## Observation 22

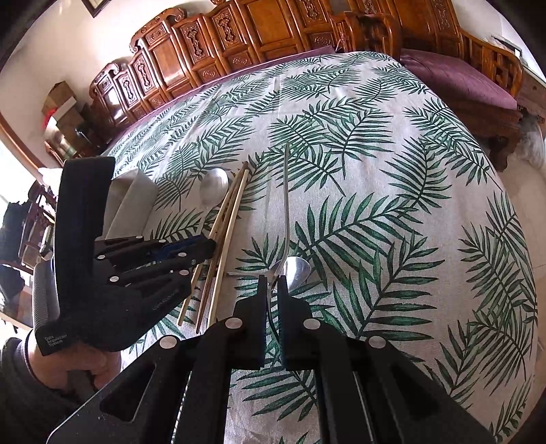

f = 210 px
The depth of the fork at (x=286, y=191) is 21.7 cm.
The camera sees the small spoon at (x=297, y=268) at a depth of 15.9 cm.
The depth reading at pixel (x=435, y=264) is 13.2 cm.
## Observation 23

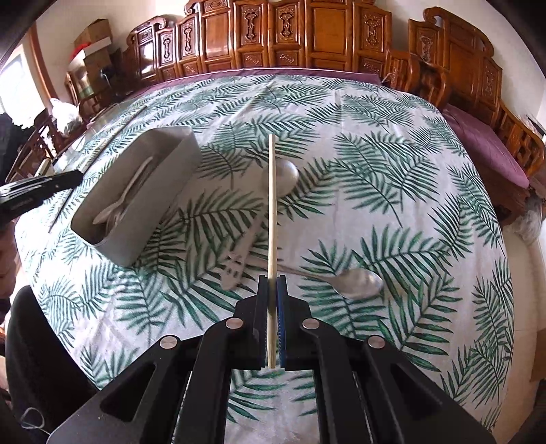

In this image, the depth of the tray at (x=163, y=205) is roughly 23.5 cm.
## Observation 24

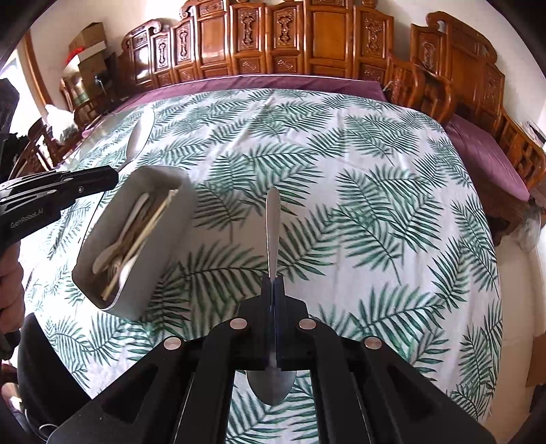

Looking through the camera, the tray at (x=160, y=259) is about 22.6 cm away.
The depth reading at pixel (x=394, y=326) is 17.9 cm.
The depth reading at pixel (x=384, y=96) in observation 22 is 25.6 cm.
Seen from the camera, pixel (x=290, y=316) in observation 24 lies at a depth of 8.6 cm.
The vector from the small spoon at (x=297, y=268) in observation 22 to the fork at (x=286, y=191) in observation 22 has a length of 9.0 cm.
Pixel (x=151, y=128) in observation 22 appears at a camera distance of 55.1 cm.
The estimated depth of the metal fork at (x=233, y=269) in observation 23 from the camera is 19.3 cm.
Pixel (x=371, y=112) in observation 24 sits 41.5 cm from the camera.
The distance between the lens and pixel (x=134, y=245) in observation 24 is 24.5 cm.
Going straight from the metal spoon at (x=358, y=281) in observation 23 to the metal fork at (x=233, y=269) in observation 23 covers 11.6 cm.
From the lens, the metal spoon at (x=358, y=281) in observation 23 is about 17.6 cm away.
